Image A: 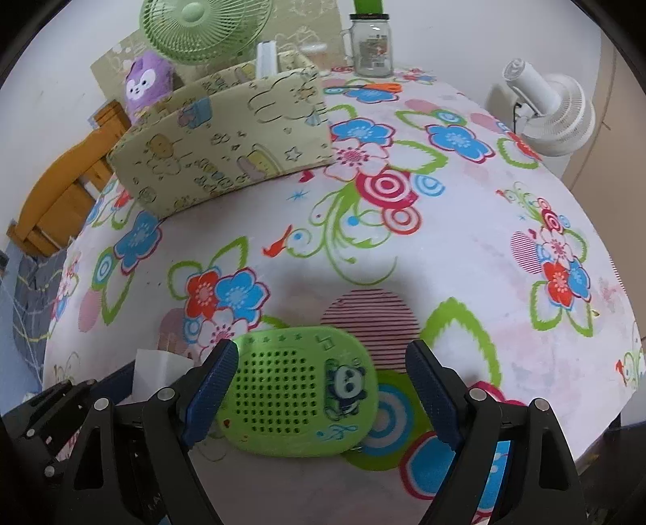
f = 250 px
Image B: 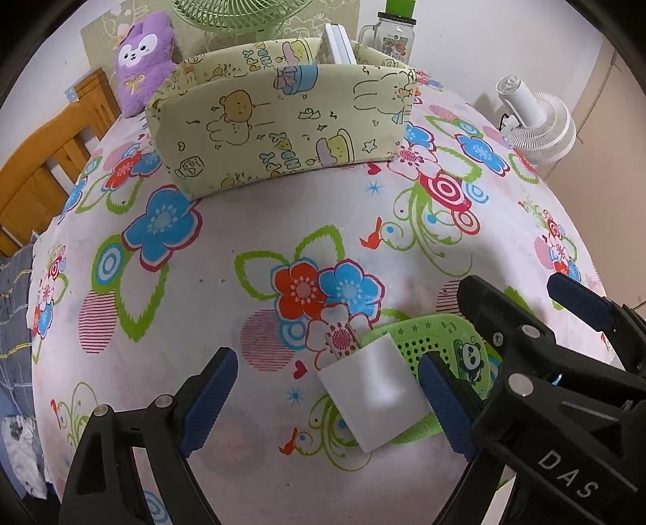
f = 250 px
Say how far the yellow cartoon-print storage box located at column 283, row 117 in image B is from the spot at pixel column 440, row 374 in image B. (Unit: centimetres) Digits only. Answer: 17.4
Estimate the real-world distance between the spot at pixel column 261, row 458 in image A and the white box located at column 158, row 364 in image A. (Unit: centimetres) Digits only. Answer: 7.8
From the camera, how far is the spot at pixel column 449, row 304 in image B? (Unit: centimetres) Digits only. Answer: 15.4
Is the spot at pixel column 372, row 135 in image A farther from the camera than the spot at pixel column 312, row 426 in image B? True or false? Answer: True
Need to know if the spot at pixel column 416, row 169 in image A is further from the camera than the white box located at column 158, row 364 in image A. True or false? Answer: True
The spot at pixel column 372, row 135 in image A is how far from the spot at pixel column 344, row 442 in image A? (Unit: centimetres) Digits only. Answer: 27.2
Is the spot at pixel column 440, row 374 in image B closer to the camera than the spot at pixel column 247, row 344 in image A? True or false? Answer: True
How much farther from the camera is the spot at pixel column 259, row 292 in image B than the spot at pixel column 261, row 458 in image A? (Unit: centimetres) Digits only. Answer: 4.4
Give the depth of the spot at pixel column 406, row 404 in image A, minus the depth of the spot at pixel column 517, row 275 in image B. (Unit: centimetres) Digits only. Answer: -5.5
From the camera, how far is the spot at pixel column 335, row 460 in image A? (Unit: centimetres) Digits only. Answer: 10.5
